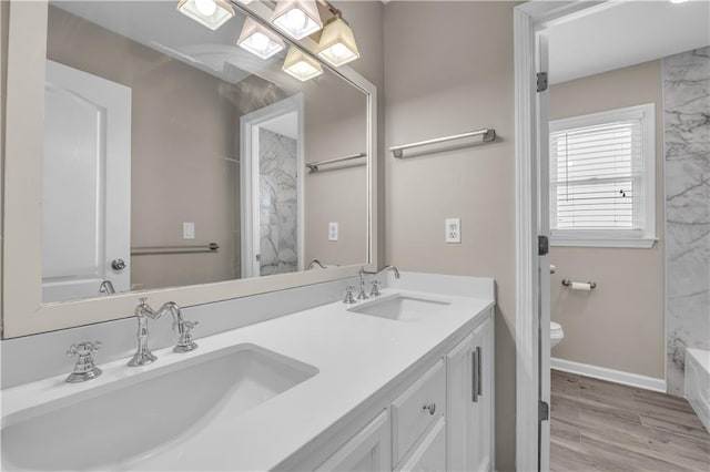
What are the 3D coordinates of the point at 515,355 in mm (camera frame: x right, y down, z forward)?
(700, 521, 1355)

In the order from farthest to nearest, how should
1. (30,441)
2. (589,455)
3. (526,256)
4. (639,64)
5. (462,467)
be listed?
1. (639,64)
2. (589,455)
3. (526,256)
4. (462,467)
5. (30,441)

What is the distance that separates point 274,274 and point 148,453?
632 millimetres

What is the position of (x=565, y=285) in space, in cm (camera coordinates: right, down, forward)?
(174, 41, 257)

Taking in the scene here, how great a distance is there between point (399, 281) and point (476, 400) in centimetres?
67

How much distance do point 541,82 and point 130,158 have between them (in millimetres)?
1584

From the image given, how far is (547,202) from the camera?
1.35 meters

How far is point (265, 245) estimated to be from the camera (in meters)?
1.17

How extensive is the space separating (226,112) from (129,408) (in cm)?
86

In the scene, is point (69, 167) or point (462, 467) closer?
point (69, 167)

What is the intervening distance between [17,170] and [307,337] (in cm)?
75

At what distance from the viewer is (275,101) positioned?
1.21 m

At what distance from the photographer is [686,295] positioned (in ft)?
7.01

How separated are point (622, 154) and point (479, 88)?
1.76m

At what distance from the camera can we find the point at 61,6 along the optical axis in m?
0.70

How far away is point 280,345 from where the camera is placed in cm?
83

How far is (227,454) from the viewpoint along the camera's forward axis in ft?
1.39

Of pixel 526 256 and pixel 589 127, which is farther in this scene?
pixel 589 127

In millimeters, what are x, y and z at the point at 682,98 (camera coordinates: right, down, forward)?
(2297, -968, 2176)

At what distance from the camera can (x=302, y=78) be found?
4.37 ft

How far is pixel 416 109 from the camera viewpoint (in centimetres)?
166

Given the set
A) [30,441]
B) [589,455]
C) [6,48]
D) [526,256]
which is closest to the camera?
[30,441]

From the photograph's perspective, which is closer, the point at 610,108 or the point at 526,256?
the point at 526,256
